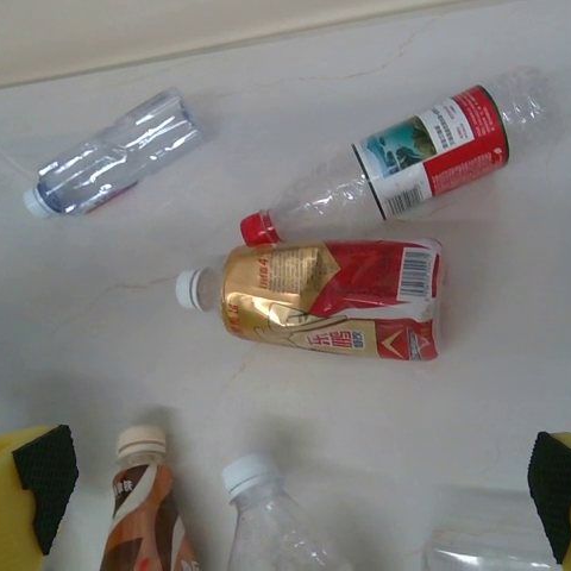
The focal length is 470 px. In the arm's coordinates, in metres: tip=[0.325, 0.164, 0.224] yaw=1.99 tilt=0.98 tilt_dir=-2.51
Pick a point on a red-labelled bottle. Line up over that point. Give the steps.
Red-labelled bottle: pixel (424, 156)
Spot straight below the gripper: (406, 503)
Gap right in the picture: about 0.037 m
Gap up in the picture: about 0.200 m
Picture right, in the arm's axes = (cos(yaw), sin(yaw)) = (cos(1.99), sin(1.99)) = (-0.407, 0.913)
Picture up, in the arm's axes = (-sin(yaw), cos(yaw)) = (-0.913, -0.407)
Move = gap right * picture right + gap up * picture up = 0.037 * (-0.407, 0.913) + 0.200 * (-0.913, -0.407) = (-0.198, -0.048) m
Target = tip + move = (0.325, 0.164) + (-0.198, -0.048) = (0.127, 0.116) m
Distance to move = sqrt((-0.198)^2 + (-0.048)^2) = 0.204 m
Lined up before the move (within 0.02 m)? 0.204 >= 0.02, so no
